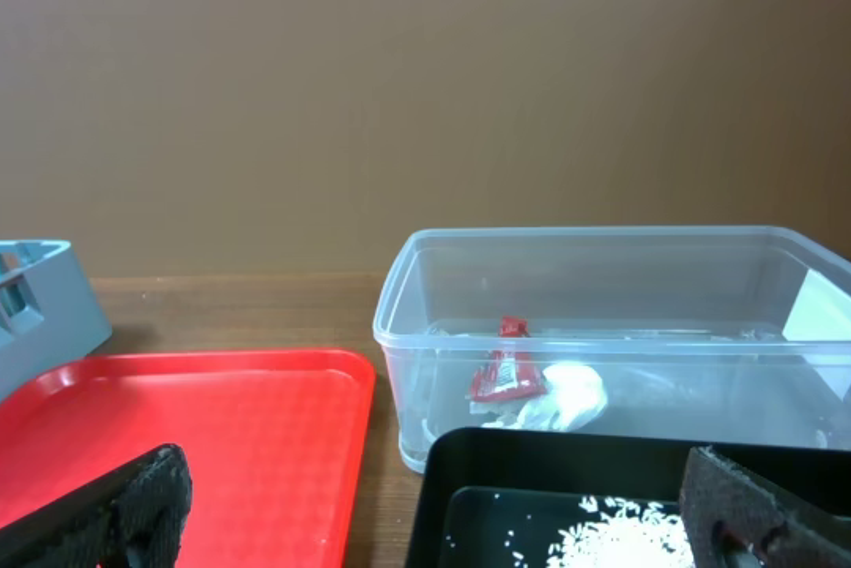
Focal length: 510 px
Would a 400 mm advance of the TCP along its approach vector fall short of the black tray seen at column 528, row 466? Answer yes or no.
no
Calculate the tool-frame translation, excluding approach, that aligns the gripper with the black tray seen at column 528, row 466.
right by 56 mm, then down by 161 mm
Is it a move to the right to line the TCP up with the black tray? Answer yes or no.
yes
